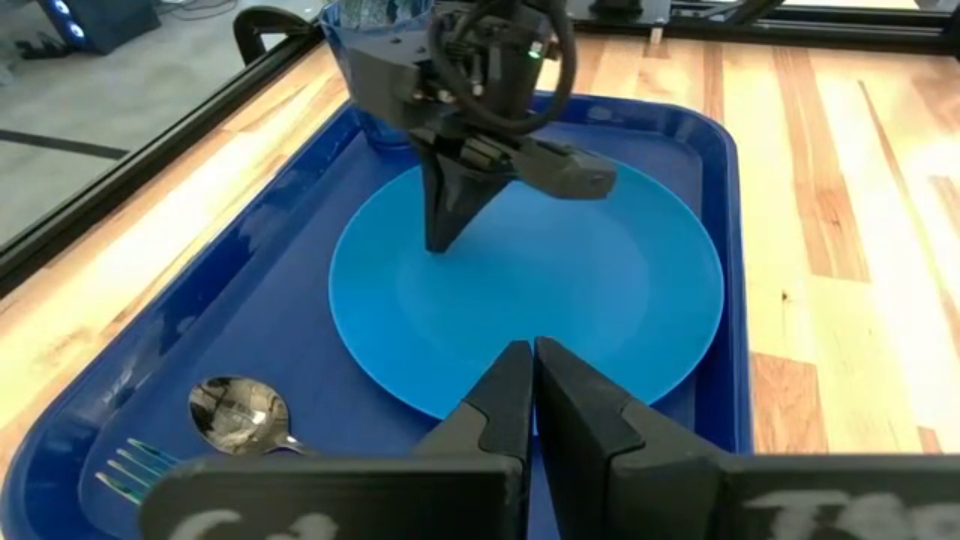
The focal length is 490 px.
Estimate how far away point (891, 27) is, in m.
0.523
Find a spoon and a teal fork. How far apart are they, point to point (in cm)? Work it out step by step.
Spoon: at (234, 413), depth ≈ 25.1 cm
Teal fork: at (126, 465), depth ≈ 25.8 cm
Offset across the image ≈ 6.9 cm
Depth offset = 25.8 - 25.1 = 0.7 cm
Distance = sqrt(offset across the image^2 + depth offset^2) = sqrt(6.9^2 + 0.7^2) = 6.9 cm
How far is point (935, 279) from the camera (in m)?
0.315
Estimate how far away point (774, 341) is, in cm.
29.0
